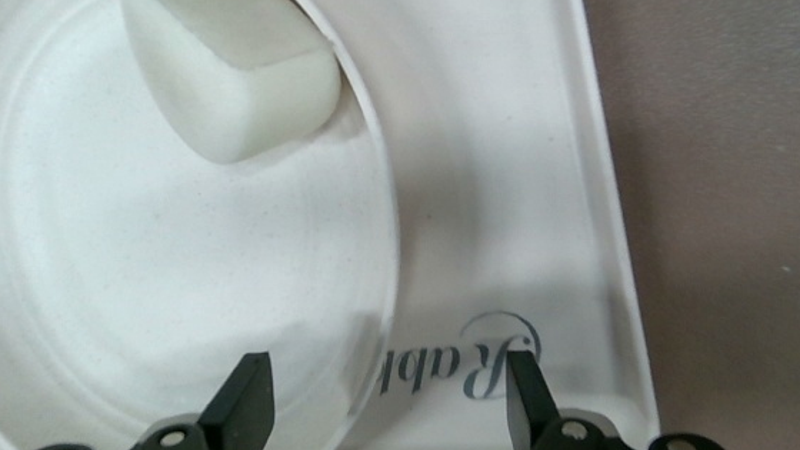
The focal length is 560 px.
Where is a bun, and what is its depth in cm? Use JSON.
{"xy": [229, 63], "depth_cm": 14.1}
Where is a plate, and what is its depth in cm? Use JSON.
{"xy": [109, 300], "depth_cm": 21.7}
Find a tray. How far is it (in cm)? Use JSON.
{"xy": [507, 42], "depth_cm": 15.9}
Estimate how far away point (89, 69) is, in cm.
20.7
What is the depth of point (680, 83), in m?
0.149
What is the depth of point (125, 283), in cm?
21.3
